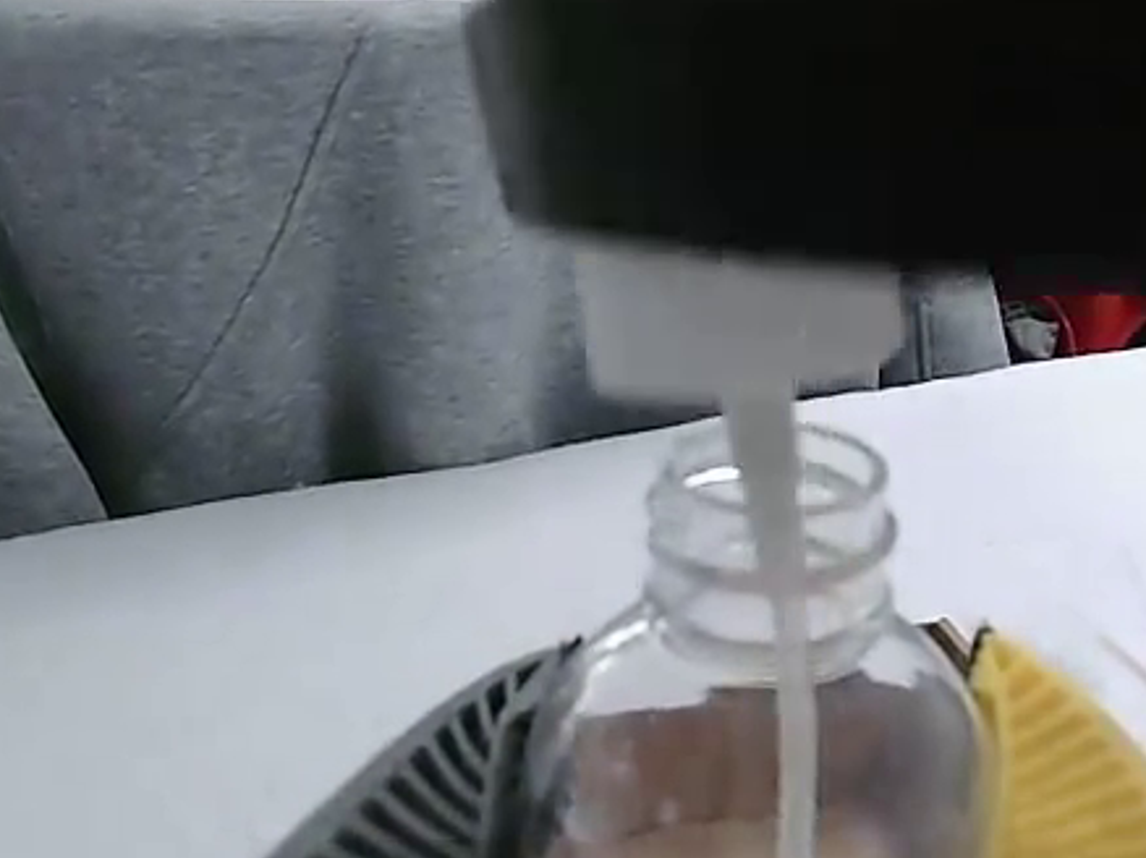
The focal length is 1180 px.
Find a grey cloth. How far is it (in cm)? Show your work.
Position in the image: (208, 257)
Endpoints: (279, 1), (279, 487)
Size in the image = 487 − 1 = 486 px
Physical size ≈ 19.7 cm
Depth = focal length × physical size / size in the image = 1180 × 19.7 / 486 = 47.8 cm
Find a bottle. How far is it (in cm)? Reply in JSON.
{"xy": [650, 759], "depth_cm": 10.1}
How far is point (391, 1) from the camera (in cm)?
43.9
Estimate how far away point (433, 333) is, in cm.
48.3
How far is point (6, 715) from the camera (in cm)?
38.4
